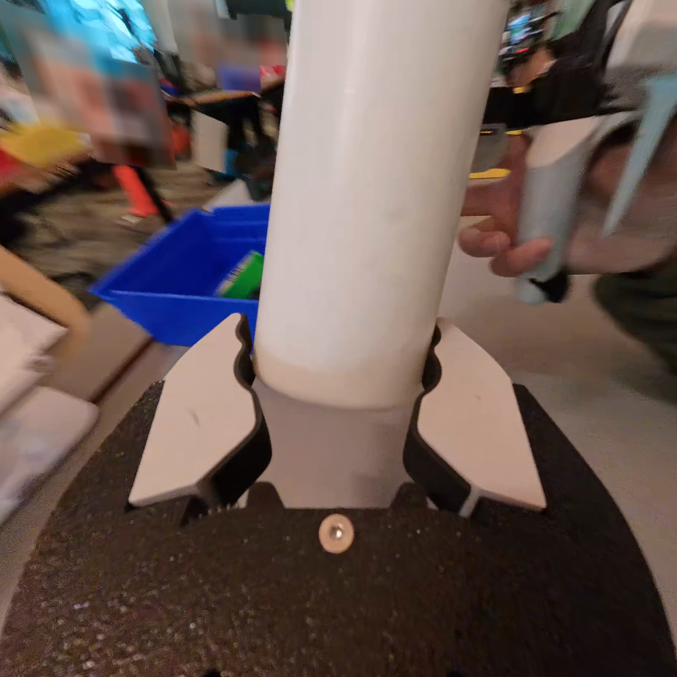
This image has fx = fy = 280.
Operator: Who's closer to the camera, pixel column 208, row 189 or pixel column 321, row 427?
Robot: It's pixel column 321, row 427.
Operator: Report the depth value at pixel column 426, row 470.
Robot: Somewhere near 0.070 meters.
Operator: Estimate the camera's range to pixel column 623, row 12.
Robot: 0.079 meters.
